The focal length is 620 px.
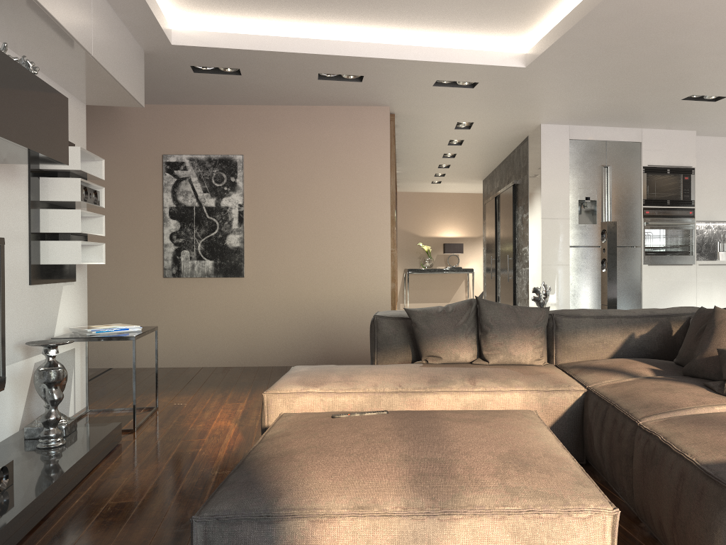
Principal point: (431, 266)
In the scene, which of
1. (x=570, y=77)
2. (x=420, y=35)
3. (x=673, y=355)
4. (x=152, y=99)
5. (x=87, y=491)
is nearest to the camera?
(x=87, y=491)

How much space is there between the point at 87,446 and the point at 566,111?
16.5ft

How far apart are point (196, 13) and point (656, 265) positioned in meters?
5.31

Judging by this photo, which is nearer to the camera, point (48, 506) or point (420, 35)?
point (48, 506)

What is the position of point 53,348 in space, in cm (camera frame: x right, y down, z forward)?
(-194, 42, 321)

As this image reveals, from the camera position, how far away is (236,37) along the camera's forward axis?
440 cm

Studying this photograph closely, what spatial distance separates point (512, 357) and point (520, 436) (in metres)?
1.39

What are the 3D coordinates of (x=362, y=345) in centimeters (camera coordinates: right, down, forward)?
(-67, 76, 602)

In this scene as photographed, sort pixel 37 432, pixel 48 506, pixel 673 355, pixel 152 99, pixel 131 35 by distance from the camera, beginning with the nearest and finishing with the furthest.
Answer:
pixel 48 506
pixel 37 432
pixel 673 355
pixel 131 35
pixel 152 99

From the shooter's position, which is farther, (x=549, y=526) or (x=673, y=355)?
(x=673, y=355)

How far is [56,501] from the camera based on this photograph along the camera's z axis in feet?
8.31

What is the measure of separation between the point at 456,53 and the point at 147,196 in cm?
328

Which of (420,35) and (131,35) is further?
(420,35)

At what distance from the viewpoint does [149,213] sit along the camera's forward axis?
593 centimetres

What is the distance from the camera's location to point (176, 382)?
5.18 meters

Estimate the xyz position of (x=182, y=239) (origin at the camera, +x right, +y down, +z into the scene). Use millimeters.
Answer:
(-2362, -254, 5916)

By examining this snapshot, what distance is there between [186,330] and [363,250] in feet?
6.06

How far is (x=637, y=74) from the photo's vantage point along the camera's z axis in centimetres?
502

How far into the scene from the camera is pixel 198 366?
596 cm

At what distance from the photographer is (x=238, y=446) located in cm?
336

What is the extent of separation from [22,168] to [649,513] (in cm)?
347

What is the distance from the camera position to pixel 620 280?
7.01m

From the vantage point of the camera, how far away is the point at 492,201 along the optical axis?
33.0ft
